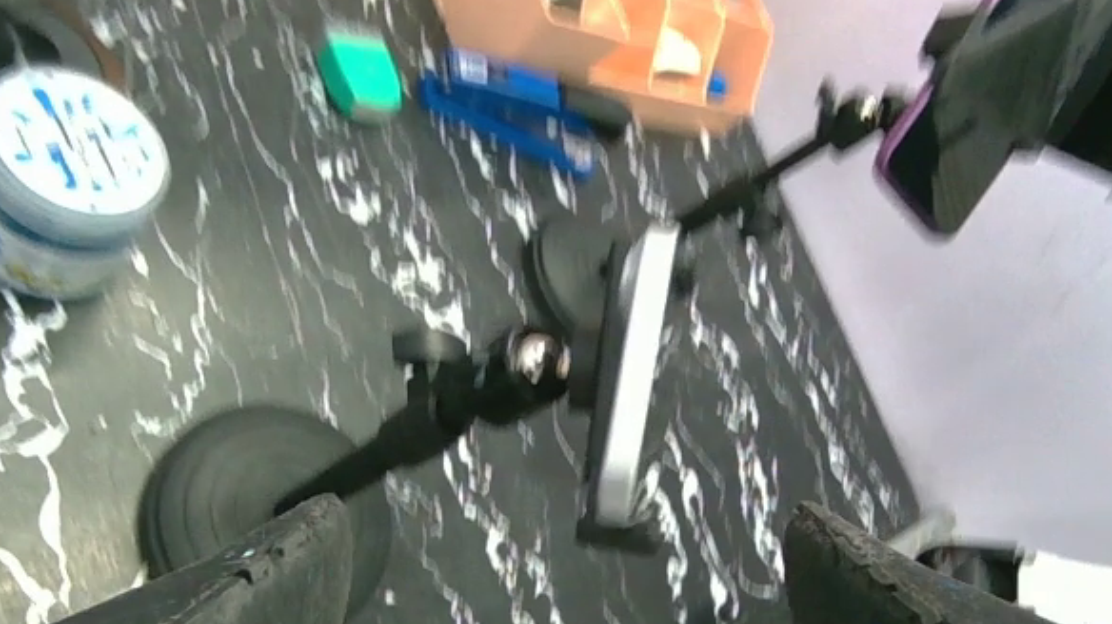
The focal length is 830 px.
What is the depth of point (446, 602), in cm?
42.6
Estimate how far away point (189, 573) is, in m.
0.105
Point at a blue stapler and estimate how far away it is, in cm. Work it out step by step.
Pixel: (549, 118)
Endpoints: (438, 69), (604, 142)
Apparent span = √((604 - 438)² + (142 - 69)²) = 181 px
Actual span ≈ 13.0 cm
Depth = focal length × actual span / apparent span = 830 × 13.0 / 181 = 59.6 cm
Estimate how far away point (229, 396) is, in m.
0.389
